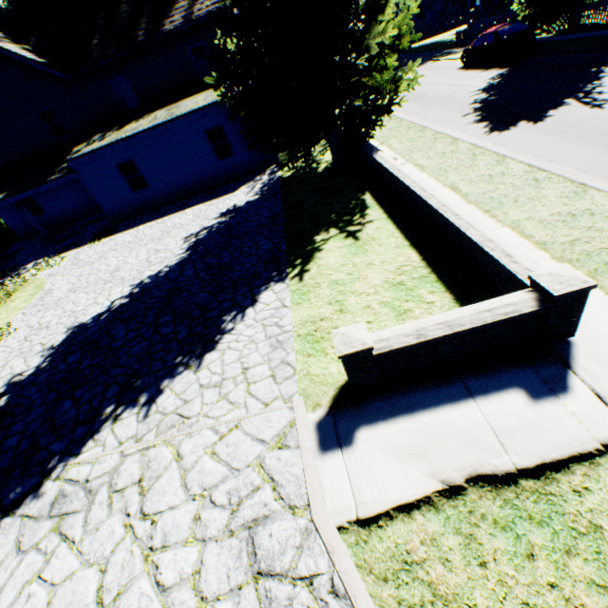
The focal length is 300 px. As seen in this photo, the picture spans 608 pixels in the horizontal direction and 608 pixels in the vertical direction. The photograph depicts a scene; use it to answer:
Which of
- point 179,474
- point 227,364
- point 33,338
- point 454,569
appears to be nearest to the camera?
point 454,569

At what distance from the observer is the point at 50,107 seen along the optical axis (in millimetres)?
18016

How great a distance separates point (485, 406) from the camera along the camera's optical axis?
3.55 m

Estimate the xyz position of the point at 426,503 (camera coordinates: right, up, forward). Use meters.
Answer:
(1.21, -1.99, 3.02)

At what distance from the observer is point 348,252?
23.8ft

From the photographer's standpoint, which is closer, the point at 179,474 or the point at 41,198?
the point at 179,474

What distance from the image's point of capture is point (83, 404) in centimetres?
595

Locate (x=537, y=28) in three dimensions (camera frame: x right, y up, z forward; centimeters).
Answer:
(1574, 1862, 2052)

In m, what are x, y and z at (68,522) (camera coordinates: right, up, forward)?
(-3.17, -2.94, 4.10)

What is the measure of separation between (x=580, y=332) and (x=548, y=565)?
273 centimetres

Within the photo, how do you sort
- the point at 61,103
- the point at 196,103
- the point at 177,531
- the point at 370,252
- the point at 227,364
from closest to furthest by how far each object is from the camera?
the point at 177,531
the point at 227,364
the point at 370,252
the point at 196,103
the point at 61,103

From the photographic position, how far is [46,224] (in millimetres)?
22078

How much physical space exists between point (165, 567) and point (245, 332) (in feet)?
11.9

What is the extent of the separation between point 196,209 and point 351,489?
13.7 meters

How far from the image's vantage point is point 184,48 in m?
17.0

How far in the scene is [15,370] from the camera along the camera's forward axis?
7.76m

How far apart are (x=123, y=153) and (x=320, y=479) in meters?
18.0

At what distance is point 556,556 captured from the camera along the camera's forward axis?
2492 mm

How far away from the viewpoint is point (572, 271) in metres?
3.51

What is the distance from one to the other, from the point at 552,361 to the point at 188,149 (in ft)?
56.3

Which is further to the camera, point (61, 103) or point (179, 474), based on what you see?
point (61, 103)

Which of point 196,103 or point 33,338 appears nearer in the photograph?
point 33,338

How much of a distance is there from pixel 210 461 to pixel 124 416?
7.27ft
